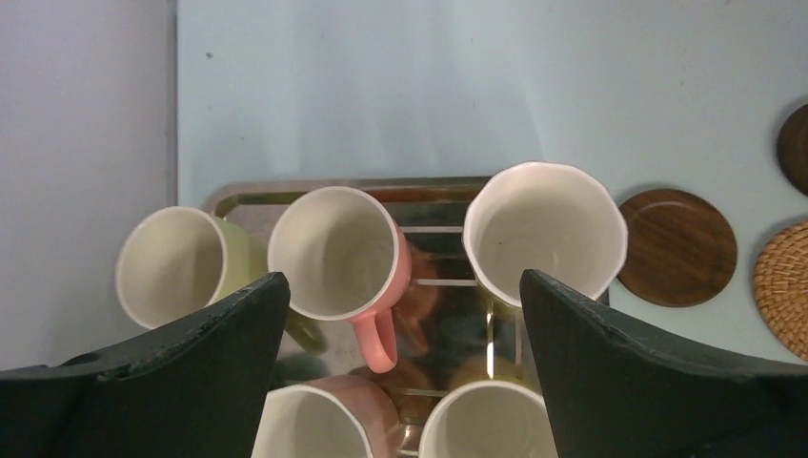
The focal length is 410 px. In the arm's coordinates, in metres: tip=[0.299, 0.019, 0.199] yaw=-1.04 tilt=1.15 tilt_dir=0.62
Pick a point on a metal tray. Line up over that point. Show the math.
Metal tray: pixel (461, 341)
Where the gripper would land: (451, 315)
Error right in the picture ~ 0.007 m
Error up in the picture ~ -0.019 m
Picture right, in the arm's axes = (cos(yaw), sin(yaw)) = (cos(-1.04), sin(-1.04)) = (0.506, -0.862)
Picture up, in the arm's axes = (-sin(yaw), cos(yaw)) = (0.862, 0.506)
Move = error right * picture right + error up * picture up = 0.007 * (0.506, -0.862) + (-0.019) * (0.862, 0.506) = (-0.013, -0.016) m
New position = tip + move = (0.299, 0.019) + (-0.013, -0.016) = (0.286, 0.003) m
Distance to move = sqrt((-0.013)**2 + (-0.016)**2) = 0.021 m
Already lined up (within 0.02 m)? 0.021 >= 0.02, so no
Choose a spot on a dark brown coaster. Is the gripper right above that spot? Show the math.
Dark brown coaster: pixel (677, 271)
Where the gripper would land: (451, 315)
Error right in the picture ~ 0.169 m
Error up in the picture ~ 0.029 m
Picture right, in the arm's axes = (cos(yaw), sin(yaw)) = (cos(-1.04), sin(-1.04)) = (0.506, -0.862)
Picture up, in the arm's axes = (-sin(yaw), cos(yaw)) = (0.862, 0.506)
Move = error right * picture right + error up * picture up = 0.169 * (0.506, -0.862) + 0.029 * (0.862, 0.506) = (0.111, -0.131) m
New position = tip + move = (0.299, 0.019) + (0.111, -0.131) = (0.410, -0.112) m
Distance to move = sqrt(0.111**2 + (-0.131)**2) = 0.172 m
Lined up (within 0.02 m)? 0.172 >= 0.02, so no
